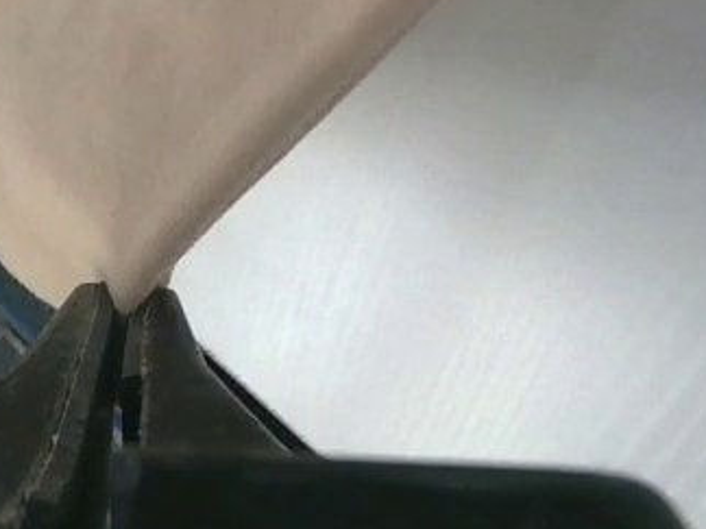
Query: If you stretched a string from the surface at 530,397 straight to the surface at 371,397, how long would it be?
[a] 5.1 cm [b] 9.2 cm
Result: [a] 5.1 cm
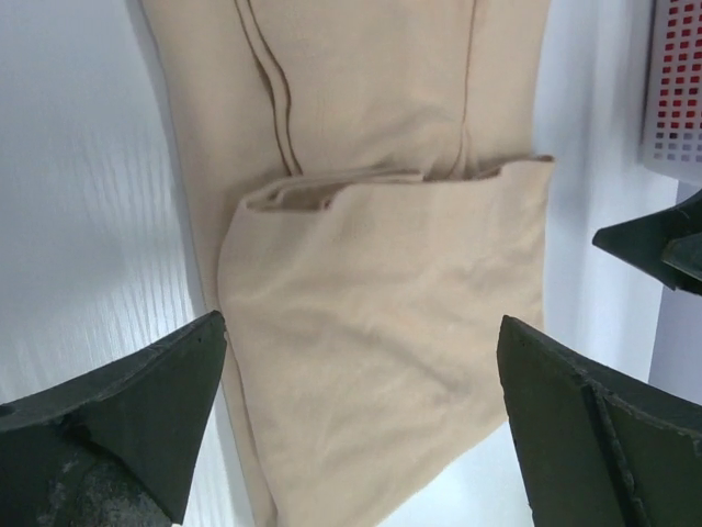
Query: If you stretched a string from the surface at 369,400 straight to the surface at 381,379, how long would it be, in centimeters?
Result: 1.4 cm
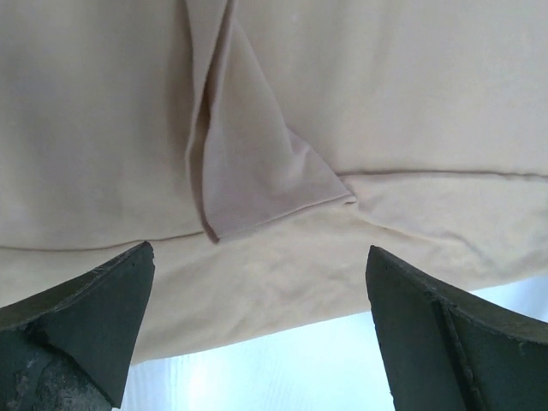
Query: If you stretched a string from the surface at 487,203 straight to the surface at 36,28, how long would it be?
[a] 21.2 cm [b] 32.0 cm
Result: [b] 32.0 cm
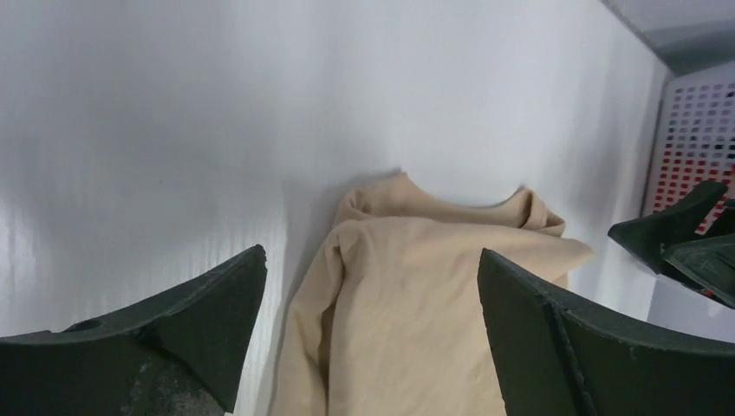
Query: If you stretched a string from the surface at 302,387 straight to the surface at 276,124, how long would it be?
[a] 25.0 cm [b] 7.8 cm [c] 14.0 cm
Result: [c] 14.0 cm
